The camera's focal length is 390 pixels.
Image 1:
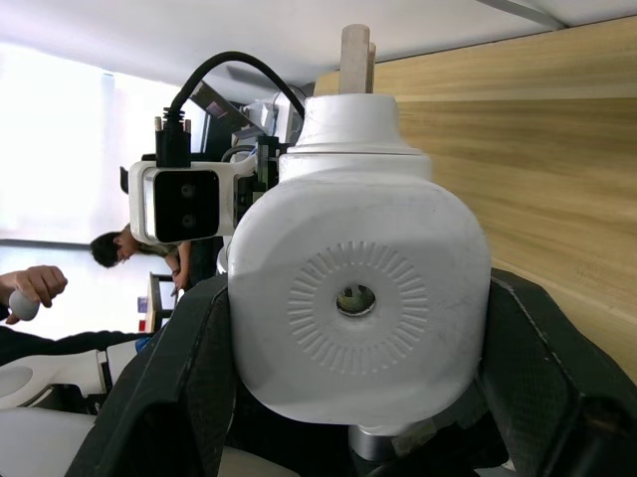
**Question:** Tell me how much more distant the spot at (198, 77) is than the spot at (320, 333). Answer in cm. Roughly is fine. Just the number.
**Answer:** 14

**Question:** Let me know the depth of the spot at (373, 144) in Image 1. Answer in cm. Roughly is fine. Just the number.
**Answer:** 9

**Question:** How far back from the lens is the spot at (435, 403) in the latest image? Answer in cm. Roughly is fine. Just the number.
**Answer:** 9

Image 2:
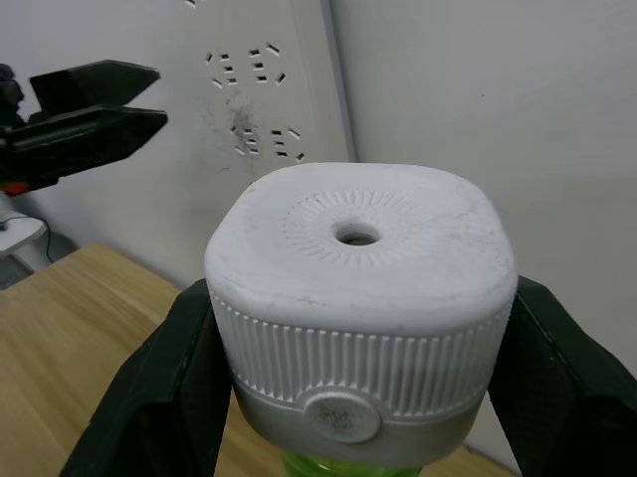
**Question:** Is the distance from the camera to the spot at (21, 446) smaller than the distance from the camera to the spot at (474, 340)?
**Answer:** No

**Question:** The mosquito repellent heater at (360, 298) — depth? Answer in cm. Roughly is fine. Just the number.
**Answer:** 6

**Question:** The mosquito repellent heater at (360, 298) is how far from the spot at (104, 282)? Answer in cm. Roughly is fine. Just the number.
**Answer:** 62

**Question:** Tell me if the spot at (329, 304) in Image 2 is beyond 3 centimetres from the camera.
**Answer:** Yes

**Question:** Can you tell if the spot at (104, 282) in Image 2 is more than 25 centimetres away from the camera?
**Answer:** Yes

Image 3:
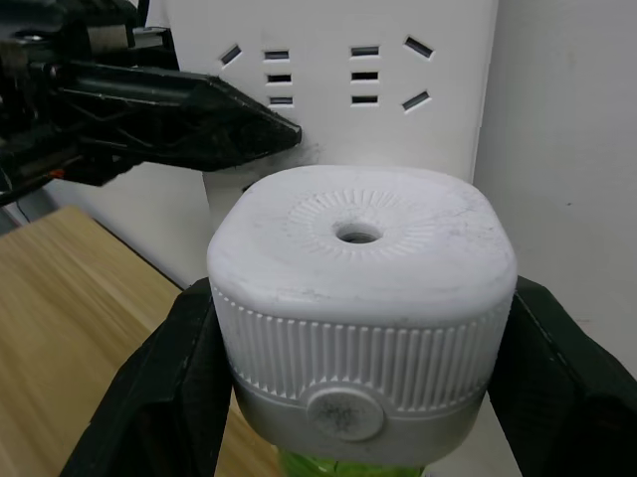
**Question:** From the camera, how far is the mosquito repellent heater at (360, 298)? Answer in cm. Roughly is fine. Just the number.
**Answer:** 6

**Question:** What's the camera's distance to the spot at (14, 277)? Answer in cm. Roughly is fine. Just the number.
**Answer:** 48

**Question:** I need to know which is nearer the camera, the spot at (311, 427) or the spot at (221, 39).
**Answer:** spot at (311, 427)

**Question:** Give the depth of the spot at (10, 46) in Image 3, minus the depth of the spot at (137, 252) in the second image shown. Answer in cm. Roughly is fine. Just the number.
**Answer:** -46

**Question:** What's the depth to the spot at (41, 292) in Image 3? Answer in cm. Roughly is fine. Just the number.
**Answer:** 46

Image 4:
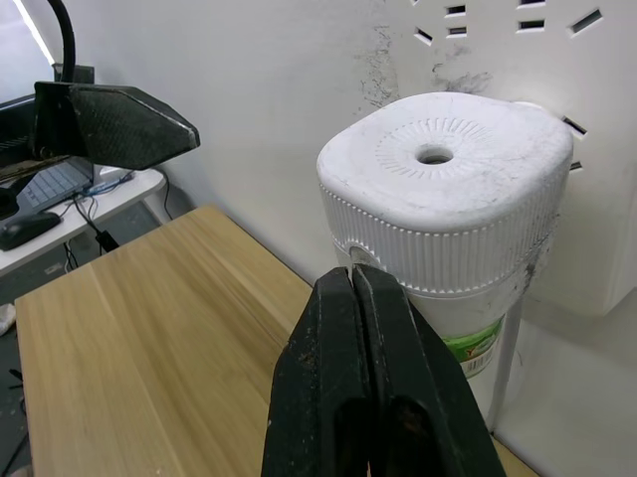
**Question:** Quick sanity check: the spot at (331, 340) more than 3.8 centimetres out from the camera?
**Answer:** Yes

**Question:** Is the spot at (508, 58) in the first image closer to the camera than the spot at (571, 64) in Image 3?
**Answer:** No

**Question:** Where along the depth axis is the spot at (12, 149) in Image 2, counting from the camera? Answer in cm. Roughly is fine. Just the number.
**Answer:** 18

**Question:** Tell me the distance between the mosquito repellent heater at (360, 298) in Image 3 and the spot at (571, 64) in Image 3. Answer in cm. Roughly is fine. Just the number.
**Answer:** 11

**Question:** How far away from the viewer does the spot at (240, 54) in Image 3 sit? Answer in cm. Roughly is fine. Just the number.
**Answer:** 11

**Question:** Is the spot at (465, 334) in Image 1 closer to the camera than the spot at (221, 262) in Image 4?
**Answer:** Yes

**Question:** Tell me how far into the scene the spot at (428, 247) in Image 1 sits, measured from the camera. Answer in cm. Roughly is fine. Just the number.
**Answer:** 8

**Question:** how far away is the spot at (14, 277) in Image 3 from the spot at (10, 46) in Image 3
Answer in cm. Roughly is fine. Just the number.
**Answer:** 49

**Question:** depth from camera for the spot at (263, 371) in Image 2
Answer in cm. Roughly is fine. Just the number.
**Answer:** 7

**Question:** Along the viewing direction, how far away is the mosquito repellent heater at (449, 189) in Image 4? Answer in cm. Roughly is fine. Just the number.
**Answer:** 8

